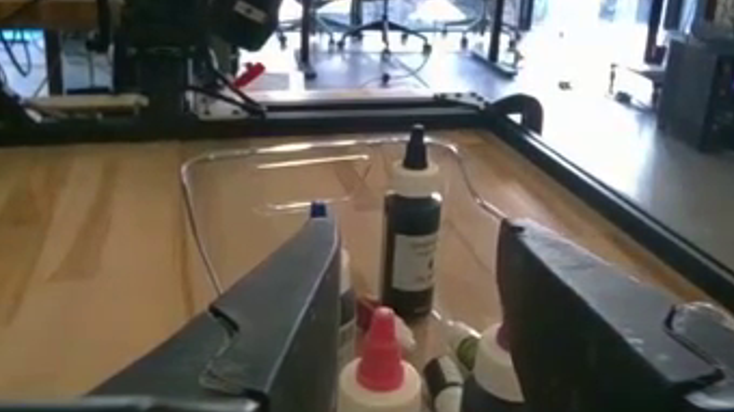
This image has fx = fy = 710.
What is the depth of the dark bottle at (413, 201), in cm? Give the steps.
Physical size ≈ 12.1 cm
Edges: (407, 320), (417, 126)
Size in the image = √((417 - 407)² + (320 - 126)²) = 194 px
Depth = focal length · physical size / size in the image = 710 · 12.1 / 194 = 44.3 cm
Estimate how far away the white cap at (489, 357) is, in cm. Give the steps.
Physical size ≈ 2.2 cm
Edges: (483, 335), (502, 397)
Size in the image = √((502 - 483)² + (397 - 335)²) = 65 px
Depth = focal length · physical size / size in the image = 710 · 2.2 / 65 = 24.0 cm
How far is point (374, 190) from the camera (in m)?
0.633
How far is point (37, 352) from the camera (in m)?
0.391
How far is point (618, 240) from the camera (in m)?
0.570
